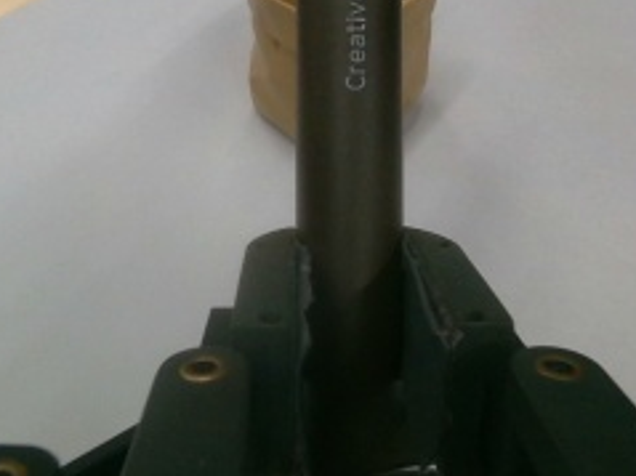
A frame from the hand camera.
Q1. I'm trying to figure out if the cup near column 421, row 3 or pixel column 83, row 65 is closer to the camera. Which? Format: JSON
A1. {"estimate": "cup near column 421, row 3"}

Q2. What's the distance between the cup near column 421, row 3 and pixel column 307, row 120, in metres? Format: JSON
A2. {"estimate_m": 0.162}

Q3. Give me the depth of pixel column 17, row 416. (Unit: metres) Format: JSON
A3. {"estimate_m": 0.199}

Q4. Pixel column 206, row 198 or pixel column 498, row 461: which one is farther away from the camera? Format: JSON
A4. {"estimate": "pixel column 206, row 198"}

Q5. How much distance separates the camera from pixel column 75, row 256, in metres? Format: JSON
A5. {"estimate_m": 0.234}

Q6. Report the point-to-point distance between pixel column 83, row 65 and pixel column 6, row 261. (Unit: metres) Format: JSON
A6. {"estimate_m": 0.117}

Q7. pixel column 6, row 261 vs pixel column 307, row 120, which is further away
Format: JSON
A7. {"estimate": "pixel column 6, row 261"}

